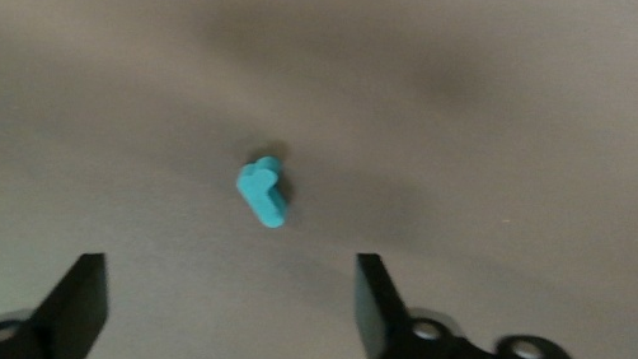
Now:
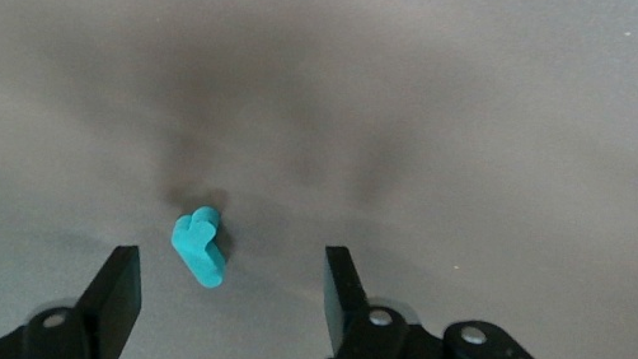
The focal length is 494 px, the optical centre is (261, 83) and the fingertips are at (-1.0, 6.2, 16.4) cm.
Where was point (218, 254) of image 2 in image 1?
[279, 198]
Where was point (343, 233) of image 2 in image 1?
[400, 187]
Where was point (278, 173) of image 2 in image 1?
[336, 128]
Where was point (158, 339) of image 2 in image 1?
[229, 270]
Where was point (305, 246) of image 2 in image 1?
[362, 196]
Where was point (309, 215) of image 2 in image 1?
[369, 170]
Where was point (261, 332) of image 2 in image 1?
[320, 270]
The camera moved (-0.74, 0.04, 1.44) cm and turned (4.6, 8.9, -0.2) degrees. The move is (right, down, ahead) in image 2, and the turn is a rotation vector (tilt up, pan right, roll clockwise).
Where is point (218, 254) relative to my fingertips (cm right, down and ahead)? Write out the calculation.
In image 1: (279, 198)
Lens distortion: small
Corrected for the turn = (279, 198) rotated by (-4.6, -8.9, 0.2) degrees = (201, 242)
Disparity in x = 201 − 218 = -17 px
Pixels from centre = 201 − 261 = -60 px
Depth = (focal length × move right − pixels from centre × move ahead) / disparity = (494 × (-0.74) − (-60) × 1.44) / (-17) = (-365.56 − (-86.4)) / (-17) = -279.16 / (-17) = 16.4 cm
Right of the camera = (x − centre x) × depth / focal length = (218 − 261) × 16.4 / 494 = -1.4 cm
Down from the camera = (y − centre y) × depth / focal length = (254 − 83) × 16.4 / 494 = 5.7 cm
From the fingertips = (right, down, depth) − fingertips = (-1.4, 5.7, 16.4) − (-1.0, 6.2, 16.4) = (-0.4, -0.5, 0.0) cm
Between the fingers? yes
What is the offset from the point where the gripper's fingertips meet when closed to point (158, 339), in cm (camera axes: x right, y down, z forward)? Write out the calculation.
In image 1: (229, 270)
Lens distortion: small, but there's too little parallax to triangulate reliably
Depth by eye ≈ 18.5 cm
Right of the camera = (x − centre x) × depth / focal length = (158 − 261) × 18.5 / 494 = -3.9 cm
Down from the camera = (y − centre y) × depth / focal length = (339 − 83) × 18.5 / 494 = 9.6 cm
From the fingertips = (right, down, depth) − fingertips = (-3.9, 9.6, 18.5) − (-1.0, 6.2, 16.4) = (-2.9, 3.4, 2.1) cm
Between the fingers? no
